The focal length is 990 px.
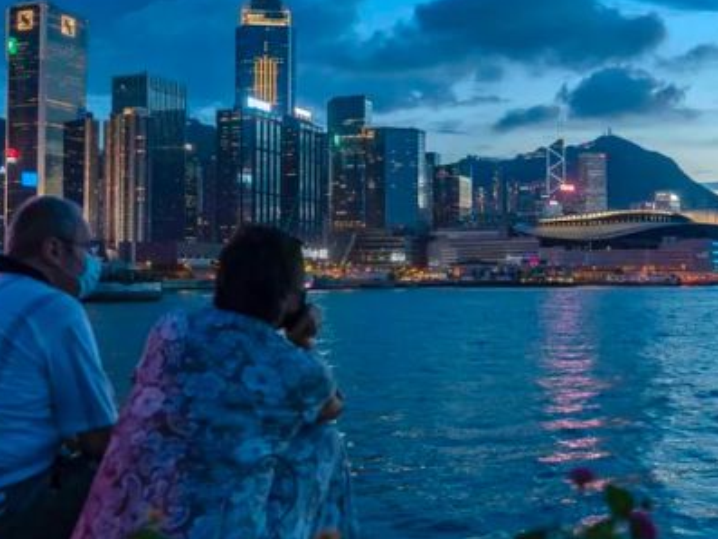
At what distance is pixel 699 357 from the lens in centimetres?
3322

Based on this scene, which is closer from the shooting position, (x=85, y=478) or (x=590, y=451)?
(x=85, y=478)

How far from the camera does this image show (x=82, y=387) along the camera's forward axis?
3768mm

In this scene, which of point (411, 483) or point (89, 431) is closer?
point (89, 431)

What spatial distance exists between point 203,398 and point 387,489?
9071 mm

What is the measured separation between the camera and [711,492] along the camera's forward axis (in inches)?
454

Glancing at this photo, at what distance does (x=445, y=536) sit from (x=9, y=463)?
20.9ft

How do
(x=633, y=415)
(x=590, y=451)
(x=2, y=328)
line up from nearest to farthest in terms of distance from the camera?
(x=2, y=328) < (x=590, y=451) < (x=633, y=415)

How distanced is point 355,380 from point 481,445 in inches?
438

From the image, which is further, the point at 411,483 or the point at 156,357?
the point at 411,483

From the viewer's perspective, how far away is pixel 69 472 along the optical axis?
3.95 m

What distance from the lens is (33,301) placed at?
12.1ft

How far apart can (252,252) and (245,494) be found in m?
0.76

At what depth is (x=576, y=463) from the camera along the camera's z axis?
43.8 ft

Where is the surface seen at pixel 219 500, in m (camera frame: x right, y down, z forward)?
(-0.41, 0.68, 3.00)

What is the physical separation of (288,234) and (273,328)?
1.14ft

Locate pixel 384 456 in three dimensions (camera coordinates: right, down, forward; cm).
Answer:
(36, 263, 1407)

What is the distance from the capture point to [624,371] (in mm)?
28021

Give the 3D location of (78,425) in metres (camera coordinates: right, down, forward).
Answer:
(-1.05, 0.59, 3.82)

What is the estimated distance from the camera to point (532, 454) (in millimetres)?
14060

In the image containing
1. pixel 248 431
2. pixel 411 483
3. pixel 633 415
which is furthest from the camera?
pixel 633 415

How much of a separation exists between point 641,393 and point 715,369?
7.21 meters

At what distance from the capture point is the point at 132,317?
7346 centimetres
